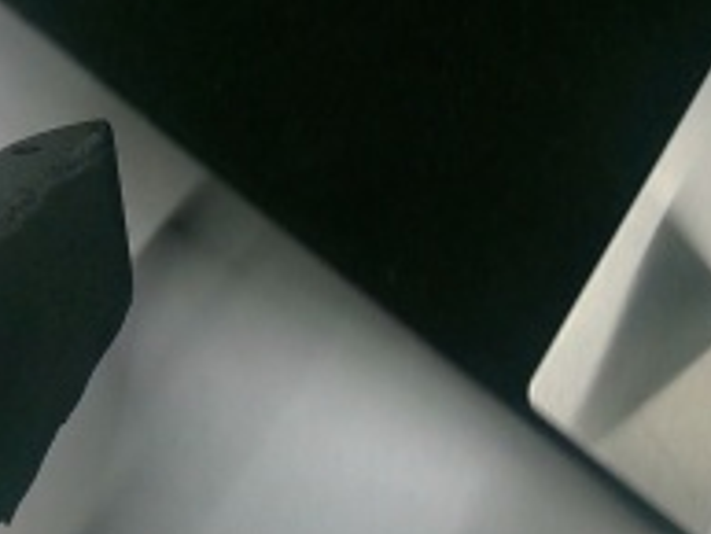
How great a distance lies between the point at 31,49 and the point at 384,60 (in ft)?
0.17

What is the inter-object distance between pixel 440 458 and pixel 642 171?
2.10 inches

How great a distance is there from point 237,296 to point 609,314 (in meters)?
0.05

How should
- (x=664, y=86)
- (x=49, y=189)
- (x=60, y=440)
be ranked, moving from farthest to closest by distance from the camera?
(x=664, y=86) > (x=60, y=440) > (x=49, y=189)

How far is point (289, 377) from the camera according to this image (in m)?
0.10

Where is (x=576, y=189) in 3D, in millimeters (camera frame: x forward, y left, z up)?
(108, -30, 11)

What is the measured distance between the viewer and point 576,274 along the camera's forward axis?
0.366 ft

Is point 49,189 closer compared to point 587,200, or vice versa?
point 49,189

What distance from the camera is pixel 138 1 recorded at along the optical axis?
10.4cm

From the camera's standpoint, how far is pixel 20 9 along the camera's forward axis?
0.11 meters

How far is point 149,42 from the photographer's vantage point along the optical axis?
0.10 meters

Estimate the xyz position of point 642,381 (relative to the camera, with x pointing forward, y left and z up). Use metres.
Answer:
(0.108, -0.039, -0.015)

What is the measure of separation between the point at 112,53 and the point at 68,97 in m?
0.01

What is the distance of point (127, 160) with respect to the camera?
106 mm

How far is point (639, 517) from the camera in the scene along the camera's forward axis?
10.1cm

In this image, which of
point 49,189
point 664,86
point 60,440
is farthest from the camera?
point 664,86

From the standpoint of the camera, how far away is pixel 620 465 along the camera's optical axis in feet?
0.34

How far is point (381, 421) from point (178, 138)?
0.04 metres

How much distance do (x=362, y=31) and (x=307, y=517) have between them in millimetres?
63

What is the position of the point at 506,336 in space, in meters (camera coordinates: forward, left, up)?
(0.107, -0.020, -0.009)

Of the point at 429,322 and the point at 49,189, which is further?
the point at 429,322

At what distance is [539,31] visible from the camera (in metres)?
0.11

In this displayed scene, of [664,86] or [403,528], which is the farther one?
[664,86]
